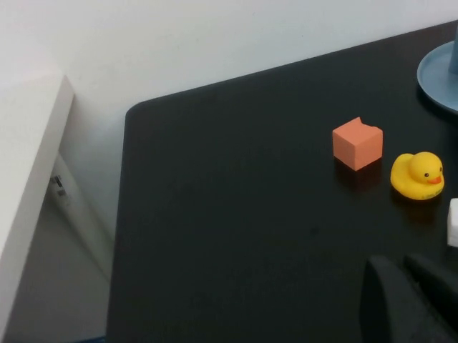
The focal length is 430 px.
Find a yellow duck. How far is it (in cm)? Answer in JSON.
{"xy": [417, 176], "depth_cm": 41.7}
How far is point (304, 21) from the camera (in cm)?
65.9
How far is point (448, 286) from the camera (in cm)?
9.5
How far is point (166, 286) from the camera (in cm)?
40.8
